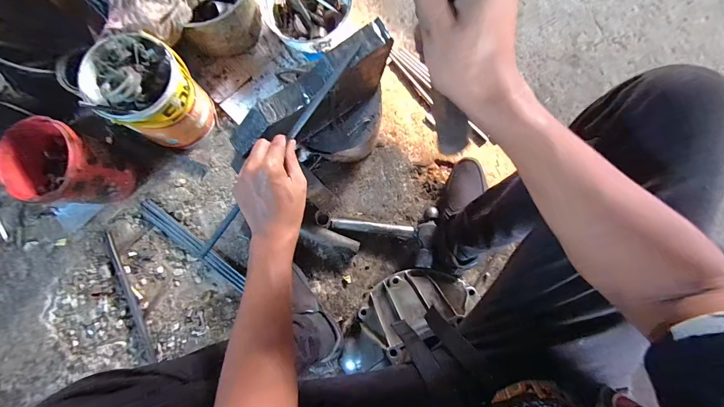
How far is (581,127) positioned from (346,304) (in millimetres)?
556

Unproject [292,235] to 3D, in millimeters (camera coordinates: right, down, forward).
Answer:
(-81, 37, 360)

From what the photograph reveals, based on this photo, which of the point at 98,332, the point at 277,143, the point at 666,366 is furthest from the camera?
the point at 98,332

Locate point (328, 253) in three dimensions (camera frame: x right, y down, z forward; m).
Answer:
(-0.078, 0.117, 0.724)

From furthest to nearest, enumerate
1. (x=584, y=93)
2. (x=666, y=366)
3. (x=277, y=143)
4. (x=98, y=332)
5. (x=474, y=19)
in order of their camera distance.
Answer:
(x=584, y=93) → (x=98, y=332) → (x=277, y=143) → (x=666, y=366) → (x=474, y=19)

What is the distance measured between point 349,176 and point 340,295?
283 millimetres

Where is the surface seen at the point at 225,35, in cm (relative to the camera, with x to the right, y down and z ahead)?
(-31.2, -38.3, 70.4)

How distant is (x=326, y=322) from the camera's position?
0.626 metres

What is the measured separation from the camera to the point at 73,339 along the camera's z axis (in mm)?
687

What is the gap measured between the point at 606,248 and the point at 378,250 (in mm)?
594

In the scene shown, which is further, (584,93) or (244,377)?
(584,93)

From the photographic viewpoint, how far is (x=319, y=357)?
57.0cm

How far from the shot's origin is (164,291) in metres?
0.712

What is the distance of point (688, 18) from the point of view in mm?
843

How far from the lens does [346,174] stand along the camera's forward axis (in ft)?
2.475

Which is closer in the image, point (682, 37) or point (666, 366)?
point (666, 366)

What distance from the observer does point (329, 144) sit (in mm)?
605

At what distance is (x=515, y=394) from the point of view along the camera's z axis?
294mm

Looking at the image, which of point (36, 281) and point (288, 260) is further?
point (36, 281)

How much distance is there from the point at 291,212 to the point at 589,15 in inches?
39.23

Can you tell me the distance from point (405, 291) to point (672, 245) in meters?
0.445

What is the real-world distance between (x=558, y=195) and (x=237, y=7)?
0.737 m

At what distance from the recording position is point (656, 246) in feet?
0.771
